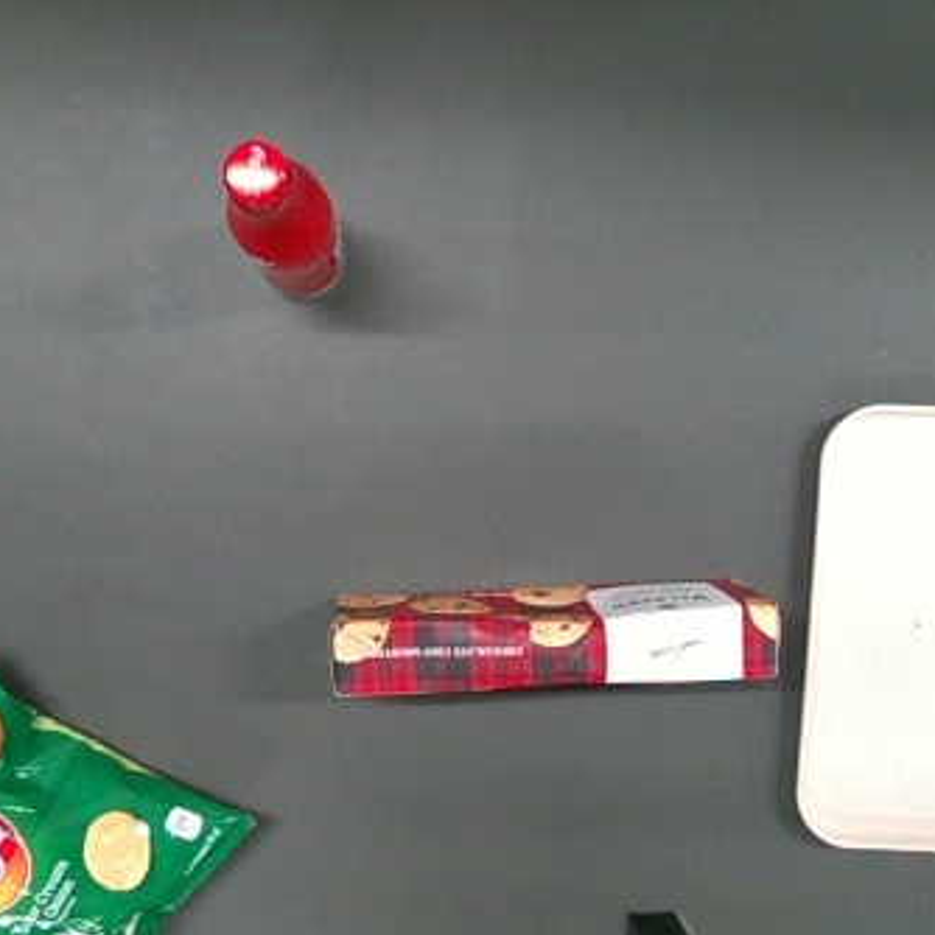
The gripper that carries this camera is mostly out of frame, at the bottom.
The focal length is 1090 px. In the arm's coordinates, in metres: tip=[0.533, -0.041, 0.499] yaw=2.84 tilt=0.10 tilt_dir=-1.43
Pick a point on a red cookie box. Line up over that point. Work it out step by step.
Red cookie box: at (555, 636)
Going straight down, the gripper lands at: (386, 607)
Offset right in the image ≈ 0.086 m
Offset up in the image ≈ -0.012 m
Image right, in the arm's axes = (cos(yaw), sin(yaw)) = (cos(2.84), sin(2.84)) = (-0.955, 0.297)
Image up, in the arm's axes = (-sin(yaw), cos(yaw)) = (-0.297, -0.955)
Move = offset right * image right + offset up * image up = 0.086 * (-0.955, 0.297) + (-0.012) * (-0.297, -0.955) = (-0.079, 0.037) m
Goal = tip + move = (0.533, -0.041) + (-0.079, 0.037) = (0.454, -0.004) m
Length of the move = sqrt((-0.079)^2 + 0.037^2) = 0.087 m
Lined up already (within 0.02 m)? 0.087 >= 0.02, so no
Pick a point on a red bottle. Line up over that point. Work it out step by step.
Red bottle: at (281, 219)
Going straight down, the gripper lands at: (386, 607)
Offset right in the image ≈ -0.039 m
Offset up in the image ≈ 0.176 m
Image right, in the arm's axes = (cos(yaw), sin(yaw)) = (cos(2.84), sin(2.84)) = (-0.955, 0.297)
Image up, in the arm's axes = (-sin(yaw), cos(yaw)) = (-0.297, -0.955)
Move = offset right * image right + offset up * image up = -0.039 * (-0.955, 0.297) + 0.176 * (-0.297, -0.955) = (-0.015, -0.180) m
Goal = tip + move = (0.533, -0.041) + (-0.015, -0.180) = (0.518, -0.221) m
Length of the move = sqrt((-0.015)^2 + (-0.180)^2) = 0.181 m
Lined up already (within 0.02 m)? 0.181 >= 0.02, so no
